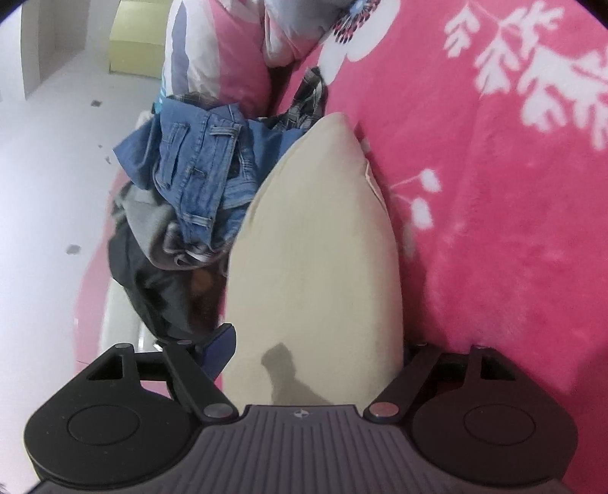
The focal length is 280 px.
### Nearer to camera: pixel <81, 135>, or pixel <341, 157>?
Pixel <341, 157> is nearer the lens.

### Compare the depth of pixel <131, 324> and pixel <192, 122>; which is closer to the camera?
Pixel <192, 122> is closest.

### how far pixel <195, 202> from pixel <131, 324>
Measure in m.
Around 0.964 m.

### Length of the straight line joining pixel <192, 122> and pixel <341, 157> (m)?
~0.375 m

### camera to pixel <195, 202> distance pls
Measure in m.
About 0.434 m from the camera.

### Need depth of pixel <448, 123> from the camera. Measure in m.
The camera is 0.118 m from pixel <448, 123>.

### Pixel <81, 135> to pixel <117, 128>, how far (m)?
Estimated: 0.282 m.

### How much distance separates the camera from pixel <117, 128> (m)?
Estimated at 1.507 m.

